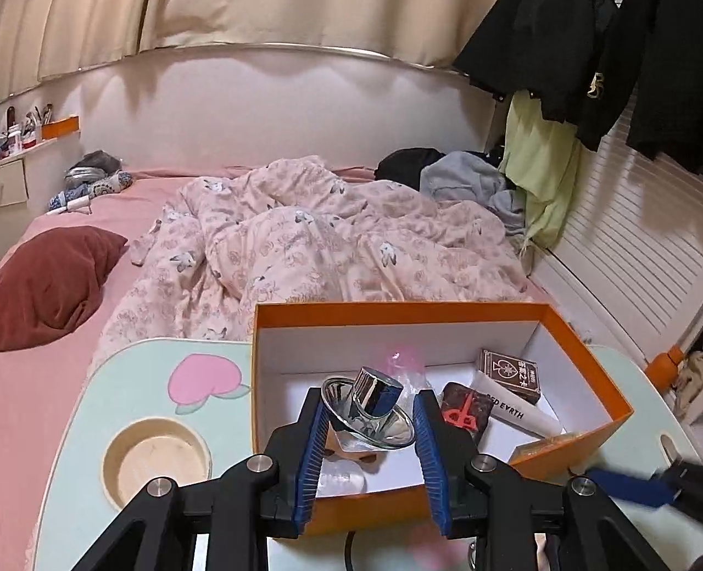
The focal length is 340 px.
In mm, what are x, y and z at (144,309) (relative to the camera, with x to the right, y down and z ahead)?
(-371, 36, 520)

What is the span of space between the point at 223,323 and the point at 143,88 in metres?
1.190

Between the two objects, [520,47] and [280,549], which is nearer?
[280,549]

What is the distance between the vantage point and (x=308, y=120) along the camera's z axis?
125.9cm

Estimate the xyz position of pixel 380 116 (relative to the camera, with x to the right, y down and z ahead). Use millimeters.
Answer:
(114, -707, 1280)

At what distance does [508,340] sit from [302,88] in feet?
4.202

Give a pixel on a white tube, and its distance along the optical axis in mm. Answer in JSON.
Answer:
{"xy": [518, 406], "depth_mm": 218}

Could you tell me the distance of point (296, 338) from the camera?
22.3 cm

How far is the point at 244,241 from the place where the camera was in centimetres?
64.5

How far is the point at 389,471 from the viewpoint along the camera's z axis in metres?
0.187

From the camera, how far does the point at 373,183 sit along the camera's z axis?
1178 millimetres

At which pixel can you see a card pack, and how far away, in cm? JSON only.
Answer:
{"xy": [508, 374], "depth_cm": 24.2}

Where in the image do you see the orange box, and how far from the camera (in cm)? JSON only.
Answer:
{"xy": [578, 365], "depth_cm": 21.9}

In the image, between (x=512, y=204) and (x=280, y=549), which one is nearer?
(x=280, y=549)

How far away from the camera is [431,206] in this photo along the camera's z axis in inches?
46.65

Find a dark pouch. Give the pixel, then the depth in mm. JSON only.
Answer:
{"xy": [466, 409], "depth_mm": 202}

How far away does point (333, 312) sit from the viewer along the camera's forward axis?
21.8 cm

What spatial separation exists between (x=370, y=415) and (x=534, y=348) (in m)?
0.222

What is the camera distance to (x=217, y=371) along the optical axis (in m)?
0.239

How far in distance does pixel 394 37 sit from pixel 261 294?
1176mm

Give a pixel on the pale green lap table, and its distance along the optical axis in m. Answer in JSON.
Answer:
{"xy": [150, 387], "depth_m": 0.212}

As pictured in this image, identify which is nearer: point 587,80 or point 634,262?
point 587,80
